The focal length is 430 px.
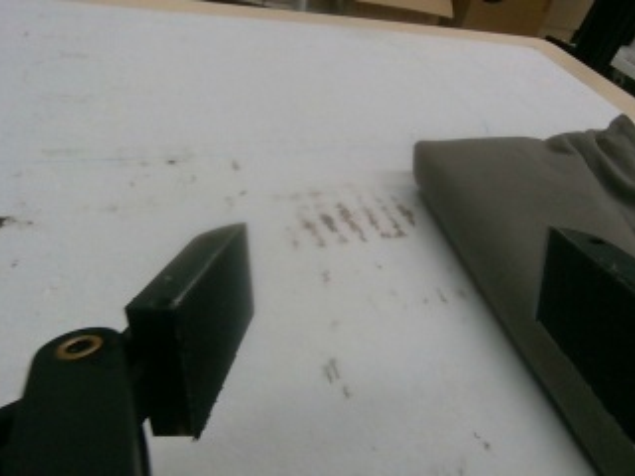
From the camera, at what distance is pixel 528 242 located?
0.615 ft

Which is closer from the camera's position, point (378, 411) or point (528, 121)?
point (378, 411)

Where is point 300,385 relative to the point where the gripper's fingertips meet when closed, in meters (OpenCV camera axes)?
(-0.025, 0.045, 0.041)

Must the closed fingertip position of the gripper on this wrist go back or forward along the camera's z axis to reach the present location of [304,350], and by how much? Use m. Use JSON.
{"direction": "forward", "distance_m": 0.051}

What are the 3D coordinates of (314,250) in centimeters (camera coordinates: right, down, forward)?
(-0.1, 0.6, 20.0)

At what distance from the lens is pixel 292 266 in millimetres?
191

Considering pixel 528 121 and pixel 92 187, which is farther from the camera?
pixel 528 121

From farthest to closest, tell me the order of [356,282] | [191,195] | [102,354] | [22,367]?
[191,195], [356,282], [22,367], [102,354]

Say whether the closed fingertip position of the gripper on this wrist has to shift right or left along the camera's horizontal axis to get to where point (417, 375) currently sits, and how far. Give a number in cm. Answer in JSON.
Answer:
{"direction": "right", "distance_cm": 2.0}

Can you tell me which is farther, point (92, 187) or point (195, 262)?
point (92, 187)

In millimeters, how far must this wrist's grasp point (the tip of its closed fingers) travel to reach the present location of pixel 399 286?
84

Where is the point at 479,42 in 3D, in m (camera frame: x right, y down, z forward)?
(0.180, -0.218, 0.466)

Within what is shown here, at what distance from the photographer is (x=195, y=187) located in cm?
21.7

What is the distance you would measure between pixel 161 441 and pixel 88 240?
0.09 metres

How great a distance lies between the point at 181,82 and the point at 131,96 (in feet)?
0.12

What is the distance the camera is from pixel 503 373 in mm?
169

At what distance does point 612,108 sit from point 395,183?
310mm

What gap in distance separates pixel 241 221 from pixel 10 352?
3.86 inches

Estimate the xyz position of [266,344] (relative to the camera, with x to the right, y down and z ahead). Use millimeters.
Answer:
(-19, 40, 163)

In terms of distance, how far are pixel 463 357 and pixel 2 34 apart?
1.100 feet

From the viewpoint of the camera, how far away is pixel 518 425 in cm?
15.5

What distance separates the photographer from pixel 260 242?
7.81 inches

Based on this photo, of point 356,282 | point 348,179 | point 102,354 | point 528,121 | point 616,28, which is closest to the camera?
point 102,354

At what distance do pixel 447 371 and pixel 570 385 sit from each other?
45 mm

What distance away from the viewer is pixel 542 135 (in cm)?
33.0

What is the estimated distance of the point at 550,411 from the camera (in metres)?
0.16

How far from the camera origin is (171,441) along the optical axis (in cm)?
13.3
